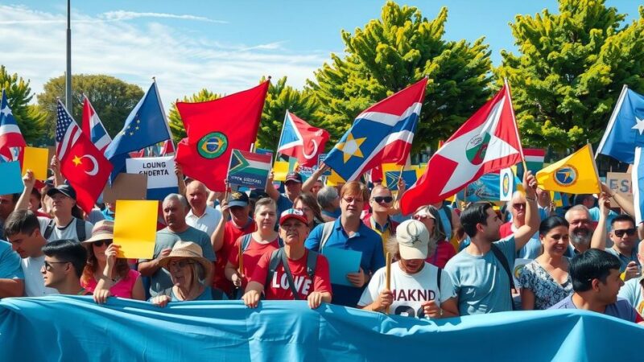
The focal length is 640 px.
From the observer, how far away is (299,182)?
927cm

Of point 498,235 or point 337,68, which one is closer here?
point 498,235

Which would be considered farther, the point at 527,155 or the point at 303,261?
the point at 527,155

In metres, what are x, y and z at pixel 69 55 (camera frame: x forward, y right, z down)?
(18.19, -7.22, -3.58)

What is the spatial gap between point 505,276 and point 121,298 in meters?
2.71

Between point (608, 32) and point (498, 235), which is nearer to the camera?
point (498, 235)

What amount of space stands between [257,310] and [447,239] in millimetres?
3633

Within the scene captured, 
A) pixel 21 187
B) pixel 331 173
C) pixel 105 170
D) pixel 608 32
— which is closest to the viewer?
pixel 21 187

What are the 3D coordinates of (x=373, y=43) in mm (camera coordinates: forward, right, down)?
(33938, 2729, -7328)

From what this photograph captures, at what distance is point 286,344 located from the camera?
166 inches

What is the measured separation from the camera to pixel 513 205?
21.8 feet

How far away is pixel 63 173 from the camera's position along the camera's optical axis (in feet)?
25.0

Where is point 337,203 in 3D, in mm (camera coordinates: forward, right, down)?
(7656, 189, 267)

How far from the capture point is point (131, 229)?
4.53m

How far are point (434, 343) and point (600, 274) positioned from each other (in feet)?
3.68

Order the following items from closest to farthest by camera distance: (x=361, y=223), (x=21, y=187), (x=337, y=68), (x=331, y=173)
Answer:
1. (x=361, y=223)
2. (x=21, y=187)
3. (x=331, y=173)
4. (x=337, y=68)

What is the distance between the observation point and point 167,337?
4.25 meters

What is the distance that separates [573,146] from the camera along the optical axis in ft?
101

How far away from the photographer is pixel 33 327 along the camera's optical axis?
13.9 ft

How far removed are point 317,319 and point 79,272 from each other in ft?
5.69

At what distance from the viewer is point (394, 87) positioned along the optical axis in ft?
109

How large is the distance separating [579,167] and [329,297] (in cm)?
395

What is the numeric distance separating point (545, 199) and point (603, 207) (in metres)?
2.24
